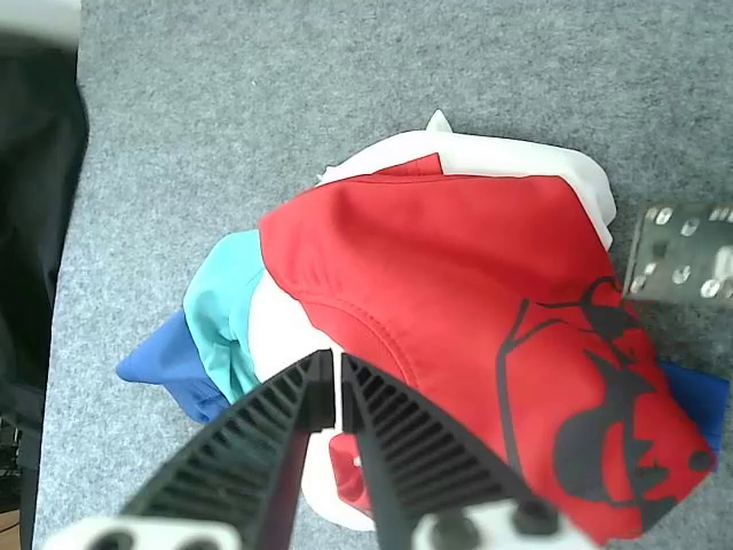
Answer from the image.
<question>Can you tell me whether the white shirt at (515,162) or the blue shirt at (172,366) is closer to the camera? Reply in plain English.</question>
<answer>The white shirt, by the look of it.</answer>
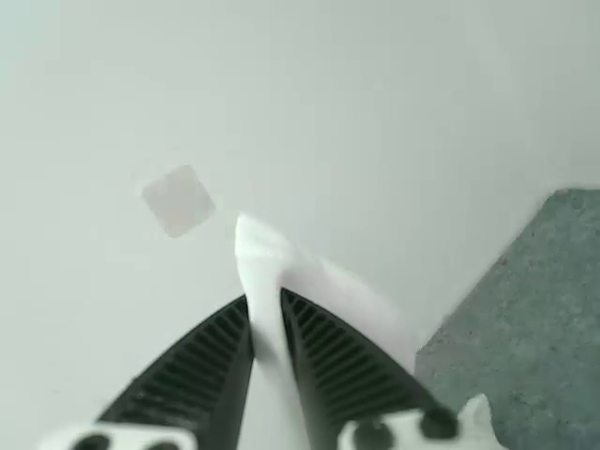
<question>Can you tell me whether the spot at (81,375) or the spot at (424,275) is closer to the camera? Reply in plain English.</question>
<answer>The spot at (81,375), by the look of it.</answer>
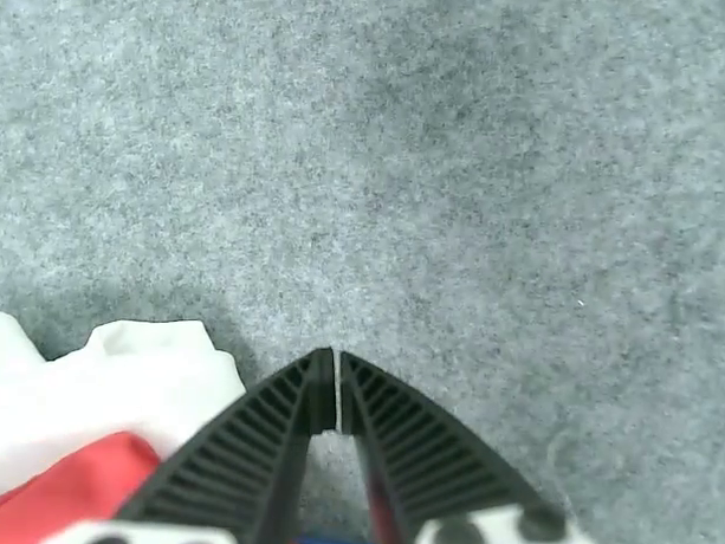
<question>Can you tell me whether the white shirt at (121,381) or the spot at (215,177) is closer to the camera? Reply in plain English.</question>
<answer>The white shirt at (121,381), by the look of it.</answer>
